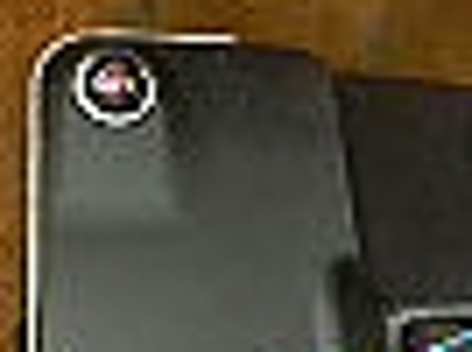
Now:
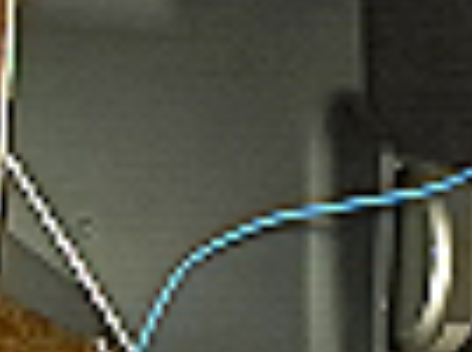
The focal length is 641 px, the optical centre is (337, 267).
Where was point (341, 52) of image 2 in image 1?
[334, 223]
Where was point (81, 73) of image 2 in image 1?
[100, 277]
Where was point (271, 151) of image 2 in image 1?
[280, 324]
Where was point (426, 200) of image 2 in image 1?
out of view
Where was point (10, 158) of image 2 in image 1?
out of view
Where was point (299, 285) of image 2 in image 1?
out of view
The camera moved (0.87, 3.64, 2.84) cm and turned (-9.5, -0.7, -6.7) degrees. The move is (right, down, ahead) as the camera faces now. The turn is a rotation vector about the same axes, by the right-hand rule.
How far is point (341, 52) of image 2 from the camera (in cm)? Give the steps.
Match in image 1: (334, 223)
Lens distortion: small
Without the rotation = (334, 223) rotated by (9.5, 0.7, 6.7) degrees = (353, 115)
Disparity in y = 115 - 52 = 63 px
Pixels from centre = 115 - 267 = -152 px
Depth = (focal length * move down - pixels from centre * move ahead) / disparity = (641 * 3.64 - (-152) * 2.84) / 63 = (2333.24 - (-431.68)) / 63 = 2764.92 / 63 = 43.9 cm
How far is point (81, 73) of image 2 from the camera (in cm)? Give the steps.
Match in image 1: (100, 277)
Lens distortion: small
Without the rotation = (100, 277) rotated by (9.5, 0.7, 6.7) degrees = (112, 143)
Disparity in y = 143 - 73 = 70 px
Pixels from centre = 143 - 267 = -124 px
Depth = (focal length * move down - pixels from centre * move ahead) / disparity = (641 * 3.64 - (-124) * 2.84) / 70 = (2333.24 - (-352.16)) / 70 = 2685.4 / 70 = 38.4 cm
